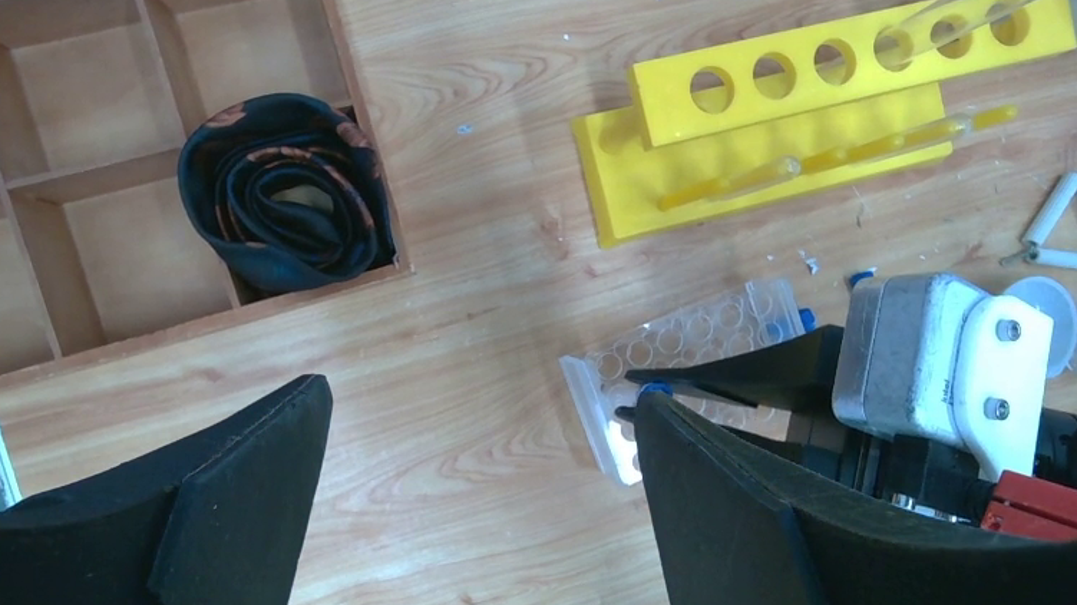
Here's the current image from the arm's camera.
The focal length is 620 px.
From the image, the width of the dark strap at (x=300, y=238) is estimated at 8.6 cm.
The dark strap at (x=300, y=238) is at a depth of 30.6 cm.
